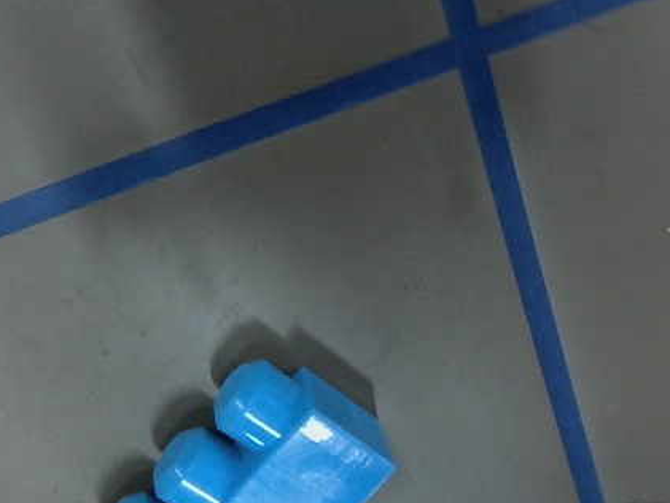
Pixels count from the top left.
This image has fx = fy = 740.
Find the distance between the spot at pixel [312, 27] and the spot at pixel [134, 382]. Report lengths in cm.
13.1
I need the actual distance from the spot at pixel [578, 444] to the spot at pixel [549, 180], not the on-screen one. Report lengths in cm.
10.8
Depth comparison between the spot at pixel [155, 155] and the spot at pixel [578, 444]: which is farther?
spot at pixel [578, 444]
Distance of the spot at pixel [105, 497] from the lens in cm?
26.3
